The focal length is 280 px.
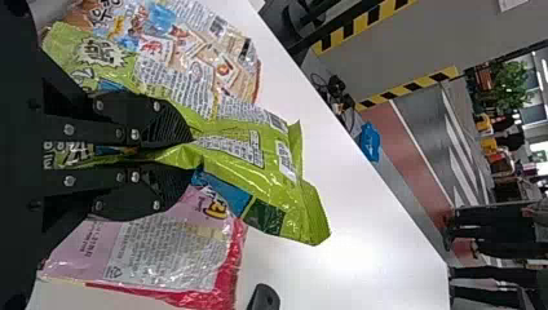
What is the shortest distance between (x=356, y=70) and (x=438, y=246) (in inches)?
100.44

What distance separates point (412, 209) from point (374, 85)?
157.2cm

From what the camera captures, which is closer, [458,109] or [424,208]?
[424,208]

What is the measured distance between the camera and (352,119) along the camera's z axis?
2.222 metres

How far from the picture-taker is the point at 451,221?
368.3 cm

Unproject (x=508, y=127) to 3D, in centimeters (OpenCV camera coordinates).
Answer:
(753.5, -87.2, 910.7)

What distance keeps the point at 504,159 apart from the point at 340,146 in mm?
10686

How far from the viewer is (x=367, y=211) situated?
0.630 meters

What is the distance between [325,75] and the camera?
7.239ft

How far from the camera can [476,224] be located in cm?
338.1

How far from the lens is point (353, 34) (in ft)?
6.485

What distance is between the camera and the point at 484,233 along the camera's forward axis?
10.766 ft

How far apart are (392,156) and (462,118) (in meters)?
6.269

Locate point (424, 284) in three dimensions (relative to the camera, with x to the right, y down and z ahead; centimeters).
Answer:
(40.7, 36.5, 77.5)

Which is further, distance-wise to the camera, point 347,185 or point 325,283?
point 347,185

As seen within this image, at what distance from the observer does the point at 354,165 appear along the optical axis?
635 mm

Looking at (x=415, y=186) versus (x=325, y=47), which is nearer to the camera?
(x=325, y=47)
